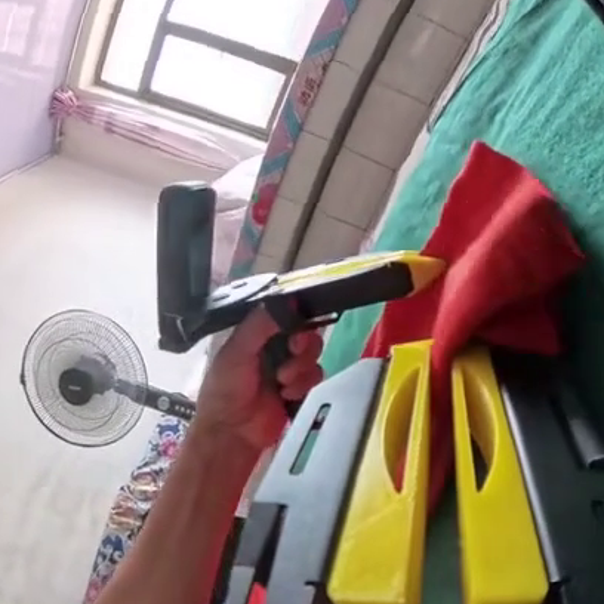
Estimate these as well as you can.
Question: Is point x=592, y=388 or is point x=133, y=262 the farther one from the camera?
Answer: point x=133, y=262

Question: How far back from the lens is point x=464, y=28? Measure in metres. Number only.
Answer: 1.12

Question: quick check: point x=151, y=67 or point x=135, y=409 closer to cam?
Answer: point x=135, y=409

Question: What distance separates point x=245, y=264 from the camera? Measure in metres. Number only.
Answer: 1.71

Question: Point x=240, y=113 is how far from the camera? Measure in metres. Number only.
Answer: 3.79

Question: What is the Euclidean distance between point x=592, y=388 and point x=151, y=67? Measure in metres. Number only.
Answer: 4.50

